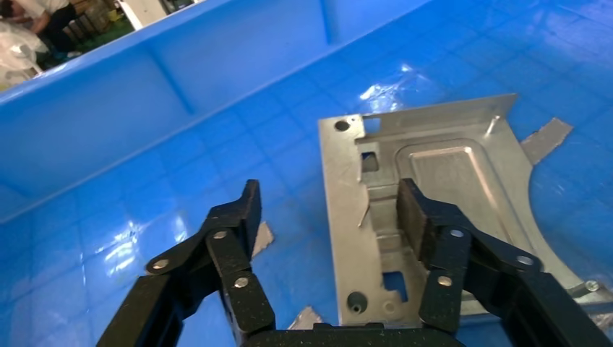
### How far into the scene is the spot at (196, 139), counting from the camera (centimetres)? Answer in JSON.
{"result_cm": 28.9}

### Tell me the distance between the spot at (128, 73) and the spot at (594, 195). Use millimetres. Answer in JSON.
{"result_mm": 331}

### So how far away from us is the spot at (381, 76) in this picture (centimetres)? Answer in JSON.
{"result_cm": 28.8}

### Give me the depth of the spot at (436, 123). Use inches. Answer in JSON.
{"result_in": 8.5}

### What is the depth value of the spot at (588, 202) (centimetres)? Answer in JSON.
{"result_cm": 19.1}

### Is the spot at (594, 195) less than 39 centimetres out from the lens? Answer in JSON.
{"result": true}

